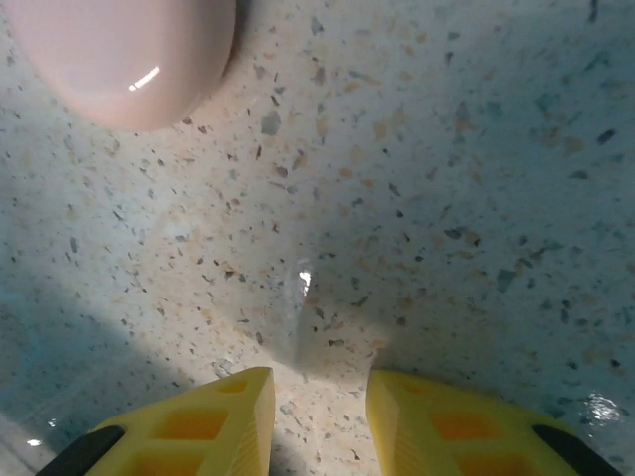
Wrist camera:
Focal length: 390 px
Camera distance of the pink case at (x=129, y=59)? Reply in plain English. It's about 0.066 metres away.
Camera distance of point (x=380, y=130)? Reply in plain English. It's about 0.071 metres away.
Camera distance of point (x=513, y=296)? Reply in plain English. It's about 0.070 metres away.
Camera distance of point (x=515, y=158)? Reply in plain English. It's about 0.063 metres away.
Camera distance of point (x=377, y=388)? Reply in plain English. It's about 0.084 metres away.
